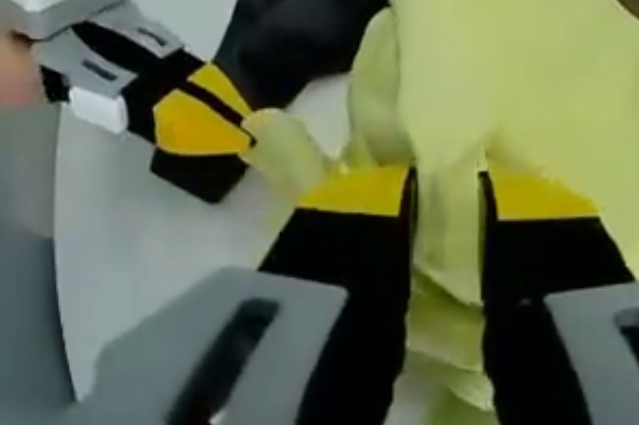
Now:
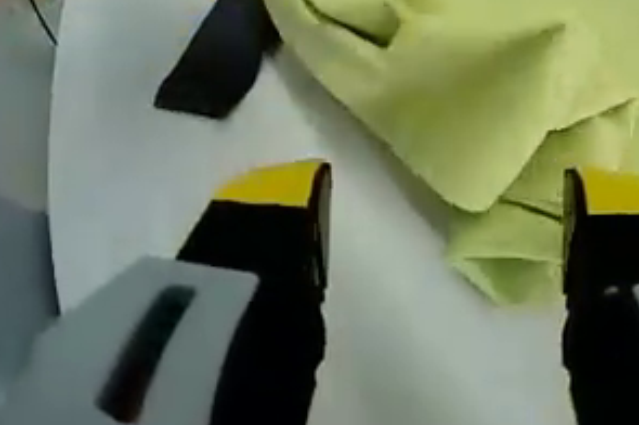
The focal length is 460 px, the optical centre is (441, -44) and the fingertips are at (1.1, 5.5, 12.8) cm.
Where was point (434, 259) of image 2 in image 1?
[417, 423]
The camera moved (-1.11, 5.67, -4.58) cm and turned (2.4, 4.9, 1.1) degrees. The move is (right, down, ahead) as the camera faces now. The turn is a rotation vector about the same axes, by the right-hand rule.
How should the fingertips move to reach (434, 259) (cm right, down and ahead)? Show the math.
Same point in image 1: (417, 423)
Lens distortion: too large to triangulate
Depth ≈ 15.7 cm
Right of the camera ≈ -0.3 cm
Down from the camera ≈ 12.2 cm
Offset = (right, down, depth) − fingertips = (-0.3, 12.2, 15.7) − (1.1, 5.5, 12.8) = (-1.4, 6.7, 2.9) cm
If I closed now, would that point be between the fingertips? no
